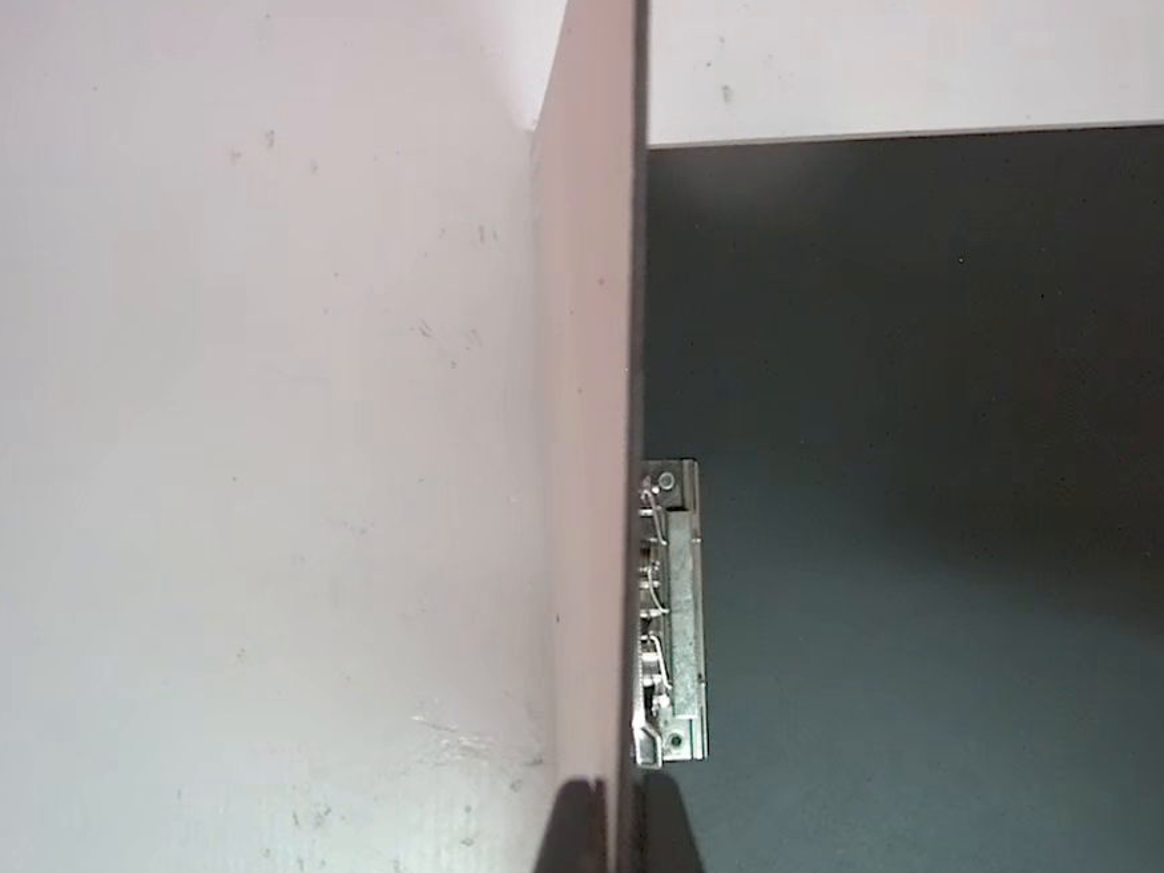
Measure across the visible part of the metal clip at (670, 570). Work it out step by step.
Actual size ≈ 10.0 cm
Edge pixels: (670, 461), (670, 760)
Size in the image = 760 - 461 = 299 px
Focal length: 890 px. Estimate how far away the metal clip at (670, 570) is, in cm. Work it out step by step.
Distance = focal length · actual size / size in the image = 890 · 10.0 / 299 = 29.8 cm
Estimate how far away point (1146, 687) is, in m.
0.314
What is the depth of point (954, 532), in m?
0.315
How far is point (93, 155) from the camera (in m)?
0.321
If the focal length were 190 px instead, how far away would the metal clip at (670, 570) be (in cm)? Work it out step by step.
Distance = focal length · actual size / size in the image = 190 · 10.0 / 299 = 6.4 cm
